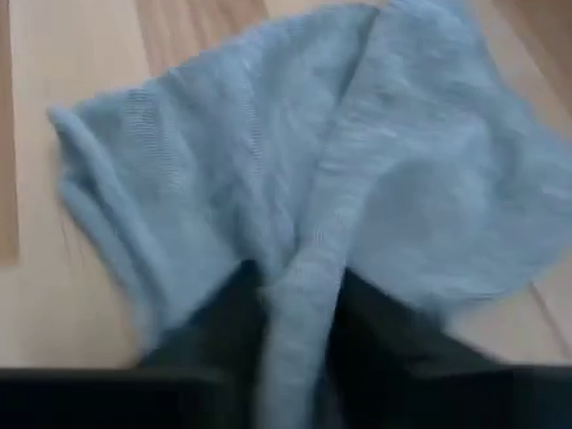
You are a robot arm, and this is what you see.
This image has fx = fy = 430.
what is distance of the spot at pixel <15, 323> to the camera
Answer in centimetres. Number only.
8.5
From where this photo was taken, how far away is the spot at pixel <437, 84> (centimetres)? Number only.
12.5
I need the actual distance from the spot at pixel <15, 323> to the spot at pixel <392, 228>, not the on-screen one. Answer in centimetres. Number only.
8.9
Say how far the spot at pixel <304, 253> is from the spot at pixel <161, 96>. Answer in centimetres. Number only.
5.6
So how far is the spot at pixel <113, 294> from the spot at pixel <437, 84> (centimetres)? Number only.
10.4
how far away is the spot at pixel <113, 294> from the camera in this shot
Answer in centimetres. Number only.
9.1
